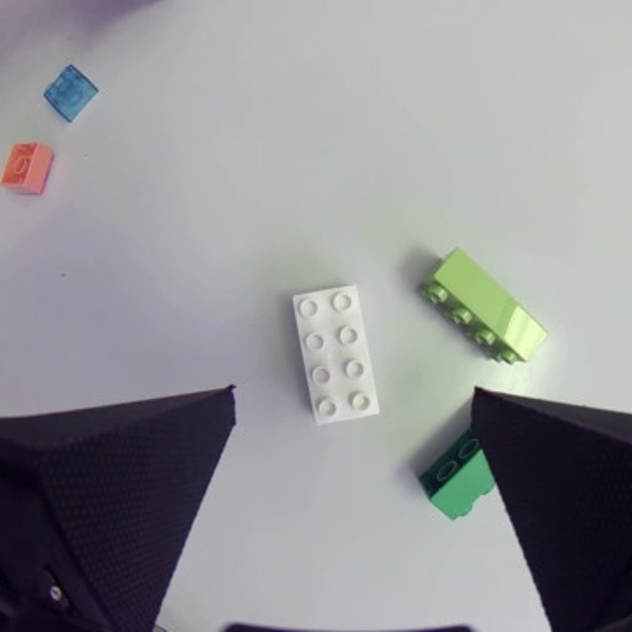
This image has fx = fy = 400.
the white brick seen at (x=341, y=353) how wide
31mm

From the image, estimate how long the white brick seen at (x=341, y=353) really is.
62mm

How far is the white brick seen at (x=341, y=353) located from the lime brick seen at (x=485, y=304)?
71mm

camera to the dark green brick seen at (x=455, y=478) distance pls
171mm

What distance separates the lime brick seen at (x=485, y=304) from the camera?
180mm

Find the distance between the white brick seen at (x=341, y=353) and the camera.
187mm

